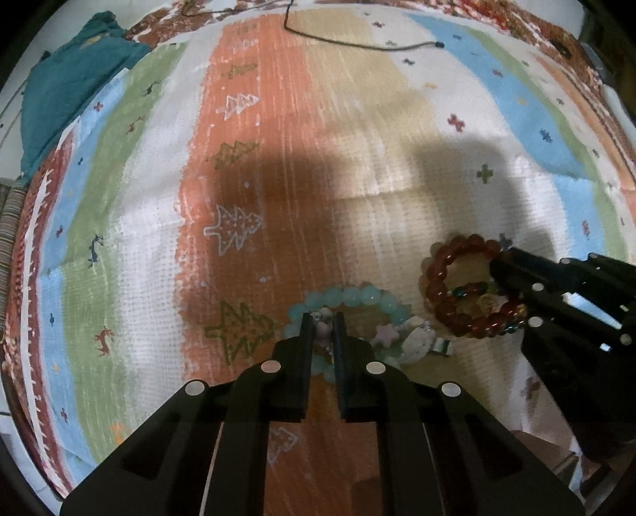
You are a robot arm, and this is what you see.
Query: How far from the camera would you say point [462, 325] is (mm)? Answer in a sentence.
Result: I'd say 124 millimetres.
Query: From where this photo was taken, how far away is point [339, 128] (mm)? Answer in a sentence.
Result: It's 167 millimetres away.
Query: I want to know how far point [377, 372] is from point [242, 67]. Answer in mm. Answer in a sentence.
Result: I'd say 301 millimetres.
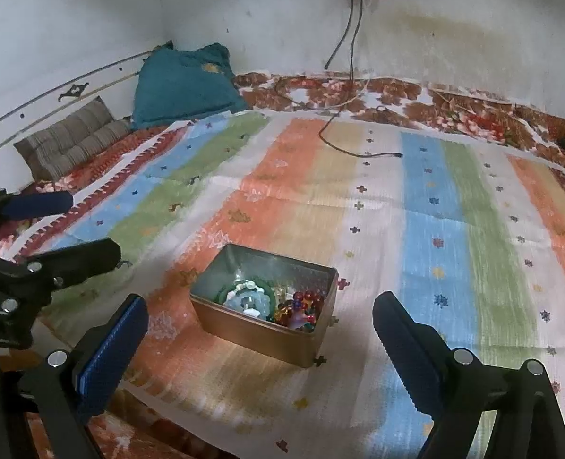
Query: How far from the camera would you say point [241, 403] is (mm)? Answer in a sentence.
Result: I'd say 244 millimetres.
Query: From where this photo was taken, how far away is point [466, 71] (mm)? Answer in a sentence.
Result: It's 813 millimetres away.
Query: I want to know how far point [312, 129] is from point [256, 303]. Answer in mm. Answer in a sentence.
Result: I'd say 546 millimetres.
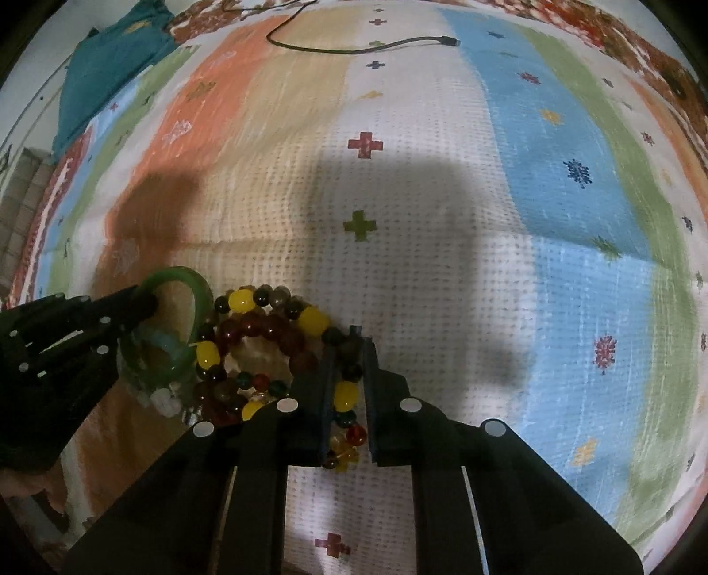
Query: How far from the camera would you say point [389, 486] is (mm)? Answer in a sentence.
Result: I'd say 100 millimetres.
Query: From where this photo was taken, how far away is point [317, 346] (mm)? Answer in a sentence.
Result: It's 124 millimetres away.
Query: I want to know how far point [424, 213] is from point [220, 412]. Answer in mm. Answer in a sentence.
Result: I'd say 138 millimetres.
